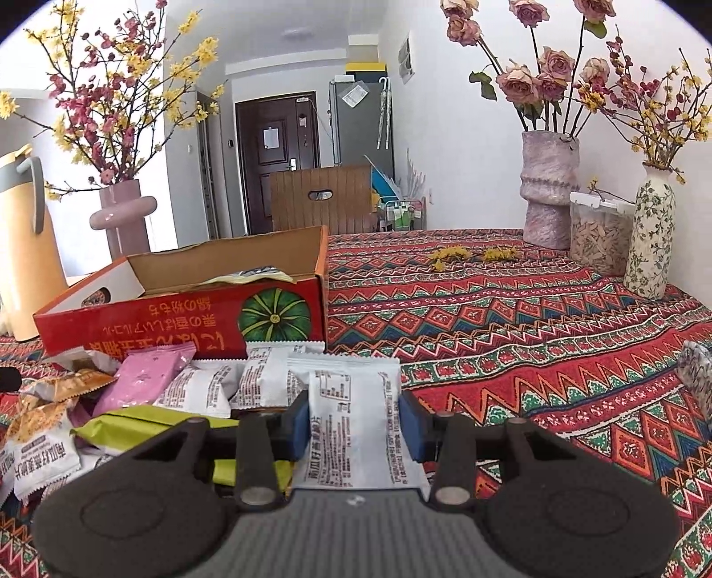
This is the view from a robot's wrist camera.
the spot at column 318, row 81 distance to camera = 3.603 meters
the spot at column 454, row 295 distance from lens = 0.379 meters
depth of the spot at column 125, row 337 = 0.244 meters
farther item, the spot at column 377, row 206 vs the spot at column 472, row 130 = The spot at column 377, row 206
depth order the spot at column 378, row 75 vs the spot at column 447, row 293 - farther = The spot at column 378, row 75
